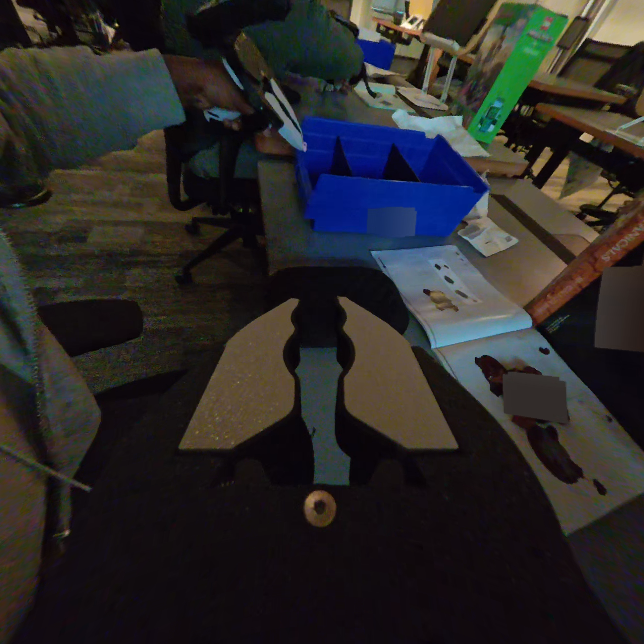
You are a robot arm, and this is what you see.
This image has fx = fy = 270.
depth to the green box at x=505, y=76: 696mm
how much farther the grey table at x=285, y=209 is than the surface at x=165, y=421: 421mm
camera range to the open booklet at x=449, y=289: 418mm
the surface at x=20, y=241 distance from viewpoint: 1243mm
